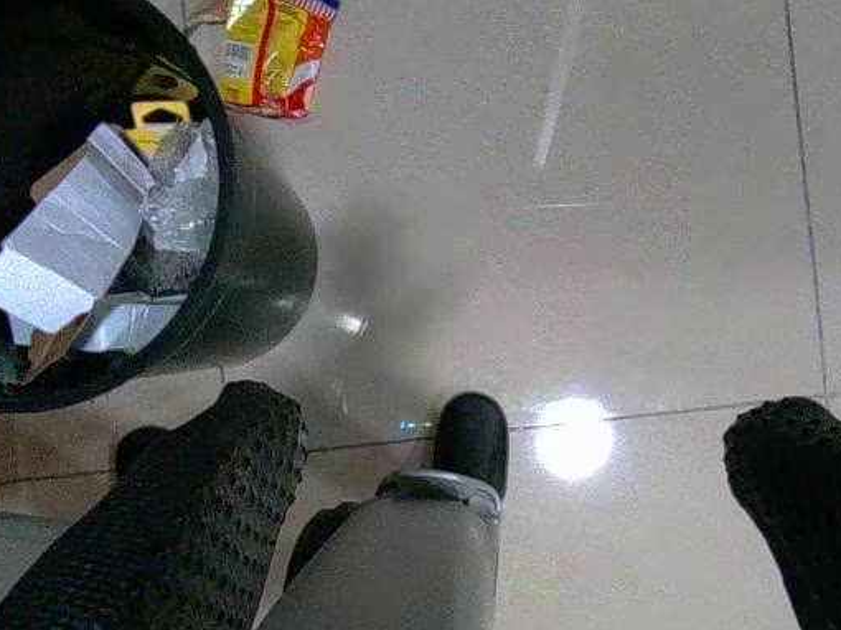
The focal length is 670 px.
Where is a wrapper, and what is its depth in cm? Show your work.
Location: (276, 43)
Endpoints: (224, 34), (322, 63)
Span in the image = sqrt((322 - 224)**2 + (63 - 34)**2) = 102 px
Real span ~ 8.6 cm
Distance = focal length * real span / span in the image = 670 * 8.6 / 102 = 56.5 cm
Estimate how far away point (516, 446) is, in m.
0.63
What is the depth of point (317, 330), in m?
0.63
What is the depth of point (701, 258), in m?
0.62
